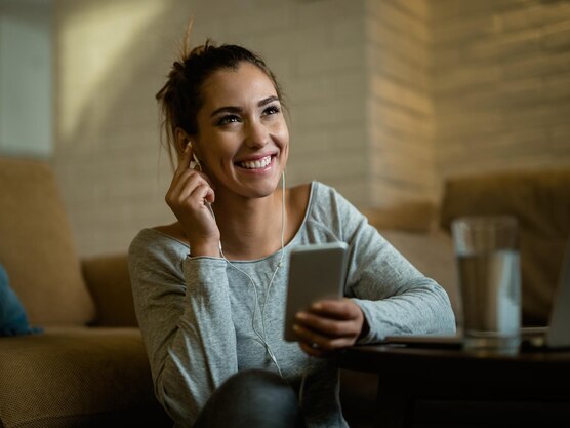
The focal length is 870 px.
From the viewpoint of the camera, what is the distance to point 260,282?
58.5 inches

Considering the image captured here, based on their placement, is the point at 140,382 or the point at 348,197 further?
the point at 348,197

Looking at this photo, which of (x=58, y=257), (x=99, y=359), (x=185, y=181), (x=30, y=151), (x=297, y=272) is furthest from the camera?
(x=30, y=151)

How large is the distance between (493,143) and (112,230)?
1.73 meters

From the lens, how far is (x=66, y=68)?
4.24m

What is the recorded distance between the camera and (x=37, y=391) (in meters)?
1.55

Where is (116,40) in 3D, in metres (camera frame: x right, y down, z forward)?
(-0.79, -0.81, 4.06)

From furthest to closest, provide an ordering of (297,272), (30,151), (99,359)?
(30,151) → (99,359) → (297,272)

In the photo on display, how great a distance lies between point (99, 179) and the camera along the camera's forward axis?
4026 millimetres

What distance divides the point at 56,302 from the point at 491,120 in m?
1.92

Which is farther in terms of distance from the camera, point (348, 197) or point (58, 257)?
point (348, 197)

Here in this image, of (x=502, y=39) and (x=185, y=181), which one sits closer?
(x=185, y=181)

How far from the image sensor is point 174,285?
1.43m

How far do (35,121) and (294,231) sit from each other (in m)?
4.99

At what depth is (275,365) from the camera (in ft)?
4.64

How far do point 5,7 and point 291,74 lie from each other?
307 cm

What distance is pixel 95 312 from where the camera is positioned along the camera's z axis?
239cm

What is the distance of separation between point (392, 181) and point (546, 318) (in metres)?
1.11

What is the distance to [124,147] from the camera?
396 centimetres

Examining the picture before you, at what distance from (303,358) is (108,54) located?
9.74ft

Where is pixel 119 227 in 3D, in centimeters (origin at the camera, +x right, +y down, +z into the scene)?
(-75, 6, 393)

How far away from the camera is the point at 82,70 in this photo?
4173 millimetres

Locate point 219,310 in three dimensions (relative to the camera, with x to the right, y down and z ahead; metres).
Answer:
(-0.10, 0.15, 1.33)
